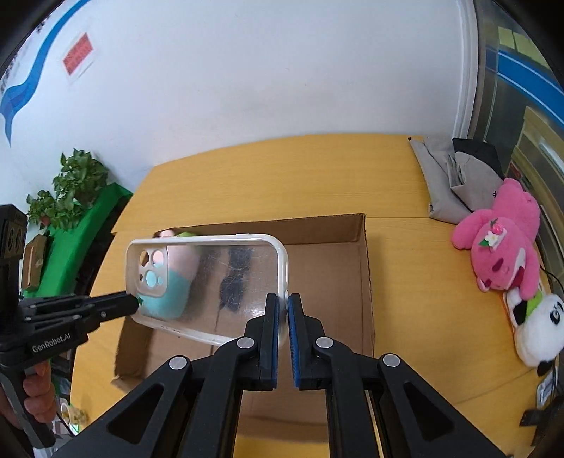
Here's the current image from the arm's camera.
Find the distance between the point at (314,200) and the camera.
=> About 0.489 m from the camera.
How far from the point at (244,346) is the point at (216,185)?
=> My estimate is 0.596 m.
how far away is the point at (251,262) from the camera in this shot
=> Its depth is about 0.141 m.
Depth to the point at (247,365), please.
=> 0.071 m, roughly.
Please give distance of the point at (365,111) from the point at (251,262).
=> ~0.685 m
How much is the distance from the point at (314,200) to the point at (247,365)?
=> The distance is about 0.452 m.
